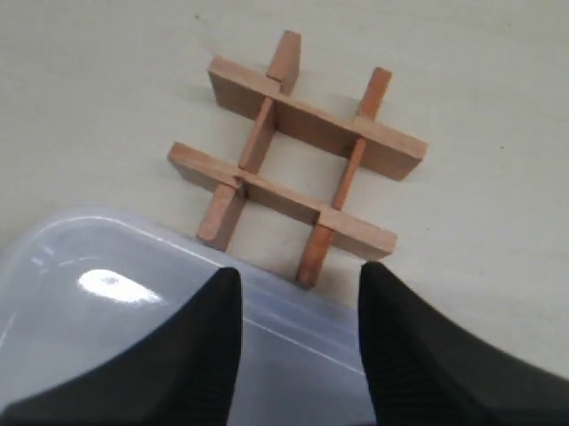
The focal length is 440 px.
<question>Distance, the white tray located at (134, 267) to the wooden lattice puzzle located at (307, 124) (centimetres)? Reply in plain English.</question>
<answer>7.6 centimeters or so.</answer>
<question>how far away is the white tray located at (134, 267) from the camera in this shot
(Unit: centimetres) Reply in plain English.</question>
<answer>Around 15.1 centimeters.</answer>
<question>Which one is more distant from the lens: the wooden lattice puzzle located at (307, 124) or the point at (428, 95)? Reply in plain English.</question>
<answer>The point at (428, 95) sits farther back.</answer>
